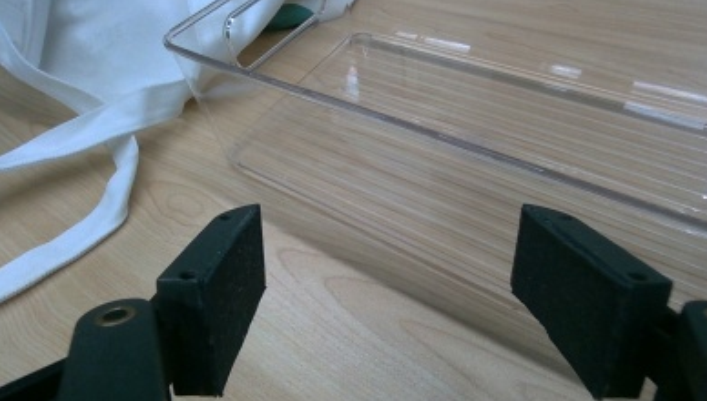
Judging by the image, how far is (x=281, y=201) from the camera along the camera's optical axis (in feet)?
0.694

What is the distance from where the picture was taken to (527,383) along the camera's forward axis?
0.477ft

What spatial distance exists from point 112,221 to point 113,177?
2.6cm

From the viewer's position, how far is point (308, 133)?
0.795 ft

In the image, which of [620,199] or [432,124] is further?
[432,124]

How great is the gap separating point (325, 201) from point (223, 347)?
138mm

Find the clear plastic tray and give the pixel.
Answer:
(480, 157)

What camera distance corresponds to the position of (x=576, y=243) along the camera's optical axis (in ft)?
0.263

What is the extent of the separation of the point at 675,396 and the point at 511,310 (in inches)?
4.00

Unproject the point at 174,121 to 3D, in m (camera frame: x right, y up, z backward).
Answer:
(-0.119, 0.053, -0.263)

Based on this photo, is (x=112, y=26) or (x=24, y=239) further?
(x=112, y=26)

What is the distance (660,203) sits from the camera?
187 mm

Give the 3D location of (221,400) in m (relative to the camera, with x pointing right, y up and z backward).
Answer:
(-0.051, -0.078, -0.152)

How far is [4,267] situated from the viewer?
0.651ft

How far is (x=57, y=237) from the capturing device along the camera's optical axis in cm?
20.9

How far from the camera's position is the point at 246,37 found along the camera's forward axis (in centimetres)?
26.4

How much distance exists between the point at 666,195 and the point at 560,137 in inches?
2.25

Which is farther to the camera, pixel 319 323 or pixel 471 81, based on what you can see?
pixel 471 81
